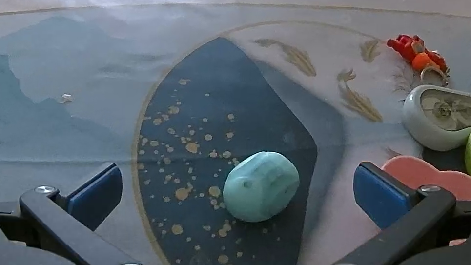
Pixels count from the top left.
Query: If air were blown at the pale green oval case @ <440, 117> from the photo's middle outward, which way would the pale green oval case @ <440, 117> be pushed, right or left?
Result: right
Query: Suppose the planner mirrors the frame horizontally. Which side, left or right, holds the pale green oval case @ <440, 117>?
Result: left
